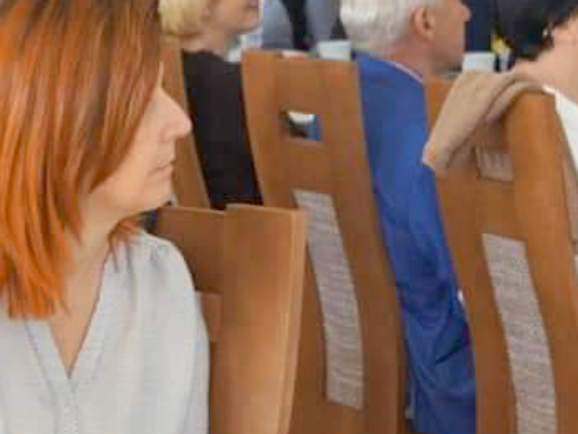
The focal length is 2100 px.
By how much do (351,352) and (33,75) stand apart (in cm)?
162

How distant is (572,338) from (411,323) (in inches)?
20.8

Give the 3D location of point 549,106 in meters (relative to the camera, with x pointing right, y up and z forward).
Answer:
(0.34, 0.15, 2.78)

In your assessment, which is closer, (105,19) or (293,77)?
(105,19)

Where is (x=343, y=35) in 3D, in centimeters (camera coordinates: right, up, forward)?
(16, 52, 605)

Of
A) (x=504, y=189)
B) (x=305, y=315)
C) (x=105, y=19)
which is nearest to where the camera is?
(x=105, y=19)

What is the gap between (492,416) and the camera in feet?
10.3

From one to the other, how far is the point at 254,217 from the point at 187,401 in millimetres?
197

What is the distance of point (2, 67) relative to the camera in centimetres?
194

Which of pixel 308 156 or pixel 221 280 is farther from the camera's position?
pixel 308 156

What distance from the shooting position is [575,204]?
2.89m

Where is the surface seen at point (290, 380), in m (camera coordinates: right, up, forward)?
(0.00, -0.16, 2.07)

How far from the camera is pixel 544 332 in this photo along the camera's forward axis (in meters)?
2.98

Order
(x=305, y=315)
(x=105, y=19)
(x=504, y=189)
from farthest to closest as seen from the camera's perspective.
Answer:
1. (x=305, y=315)
2. (x=504, y=189)
3. (x=105, y=19)

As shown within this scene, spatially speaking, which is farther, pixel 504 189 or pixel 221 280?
pixel 504 189

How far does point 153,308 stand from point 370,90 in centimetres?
139

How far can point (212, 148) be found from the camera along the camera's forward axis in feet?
12.7

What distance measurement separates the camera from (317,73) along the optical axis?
129 inches

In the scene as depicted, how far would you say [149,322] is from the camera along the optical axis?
2063mm

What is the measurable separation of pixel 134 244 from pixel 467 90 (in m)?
0.88

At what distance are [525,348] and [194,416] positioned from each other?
106 centimetres

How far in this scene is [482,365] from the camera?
314 centimetres

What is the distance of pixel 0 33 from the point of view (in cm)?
194
